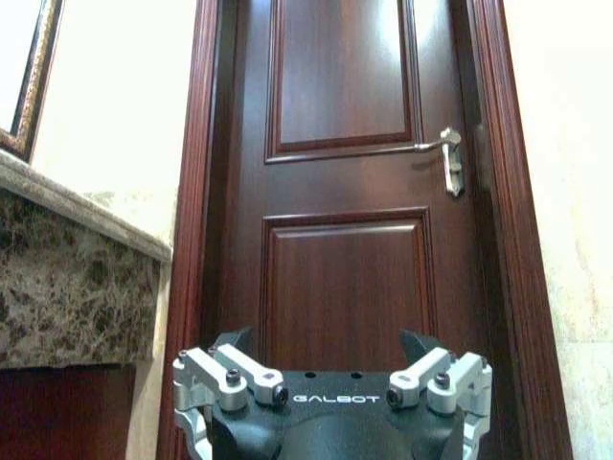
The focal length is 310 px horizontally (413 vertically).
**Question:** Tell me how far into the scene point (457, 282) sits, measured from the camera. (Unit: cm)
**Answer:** 79 cm

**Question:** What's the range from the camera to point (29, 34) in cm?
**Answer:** 83 cm

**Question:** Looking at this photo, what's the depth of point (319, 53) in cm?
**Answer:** 100 cm

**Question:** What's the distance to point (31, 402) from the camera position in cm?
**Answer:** 49 cm

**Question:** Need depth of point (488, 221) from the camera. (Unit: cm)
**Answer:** 75 cm

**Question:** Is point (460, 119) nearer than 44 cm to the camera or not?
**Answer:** nope

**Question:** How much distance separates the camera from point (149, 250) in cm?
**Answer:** 71 cm

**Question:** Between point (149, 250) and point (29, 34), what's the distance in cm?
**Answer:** 58 cm

